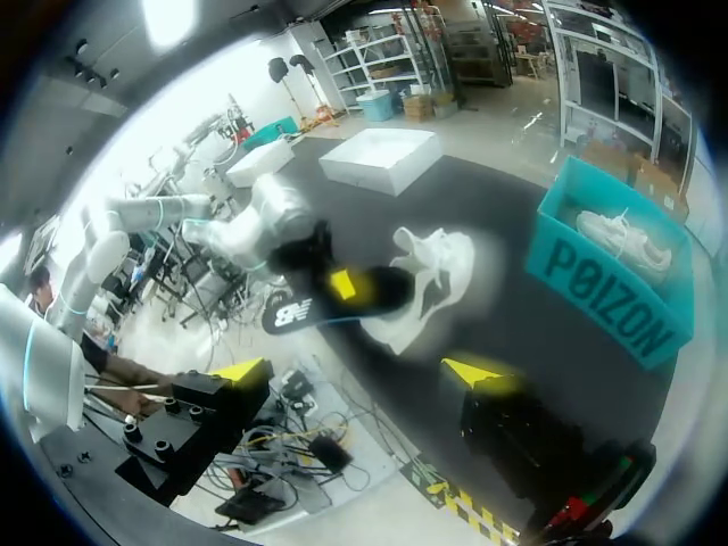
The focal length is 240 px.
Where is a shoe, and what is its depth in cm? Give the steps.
Location: (440, 261)
Edges: (396, 353), (442, 230)
Span in the image = sqrt((442 - 396)^2 + (353 - 230)^2) = 131 px
Physical span: about 24.9 cm
Depth = focal length * physical span / span in the image = 240 * 24.9 / 131 = 45.6 cm
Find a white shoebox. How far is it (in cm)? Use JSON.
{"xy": [380, 159], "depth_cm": 70.5}
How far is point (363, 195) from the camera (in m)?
0.77
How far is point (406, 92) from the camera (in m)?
2.91
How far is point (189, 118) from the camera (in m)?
2.60
